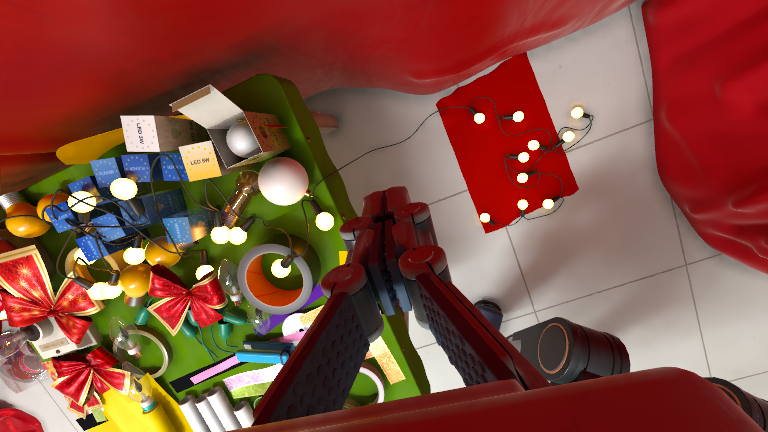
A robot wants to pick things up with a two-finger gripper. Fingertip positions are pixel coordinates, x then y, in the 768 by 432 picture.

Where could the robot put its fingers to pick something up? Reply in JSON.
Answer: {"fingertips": [[275, 250], [302, 261]]}

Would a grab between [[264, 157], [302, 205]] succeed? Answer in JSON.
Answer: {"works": false, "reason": "blocked"}

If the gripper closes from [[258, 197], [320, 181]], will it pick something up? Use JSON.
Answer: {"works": true}

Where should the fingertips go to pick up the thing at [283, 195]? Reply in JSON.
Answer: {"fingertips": [[272, 207], [311, 163]]}

